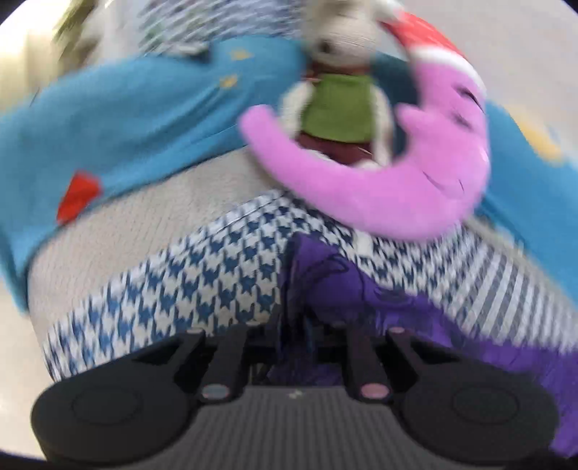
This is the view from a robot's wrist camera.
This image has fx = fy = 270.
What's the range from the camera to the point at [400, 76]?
35.9 centimeters

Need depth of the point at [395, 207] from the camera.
24.9 centimeters

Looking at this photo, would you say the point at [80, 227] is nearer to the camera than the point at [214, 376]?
No

